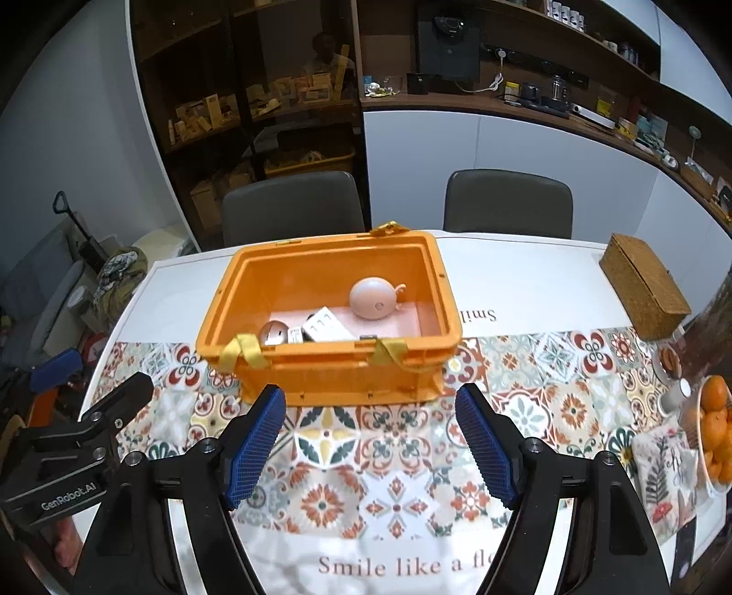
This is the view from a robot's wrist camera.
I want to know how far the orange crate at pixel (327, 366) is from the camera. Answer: 28.8 centimetres.
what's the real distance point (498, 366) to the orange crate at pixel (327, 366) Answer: 26.7 centimetres.
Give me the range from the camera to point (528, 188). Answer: 56.6 centimetres.
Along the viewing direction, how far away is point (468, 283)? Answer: 51.6 centimetres.
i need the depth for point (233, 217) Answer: 65.8 centimetres.
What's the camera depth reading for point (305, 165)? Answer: 98.0 centimetres.
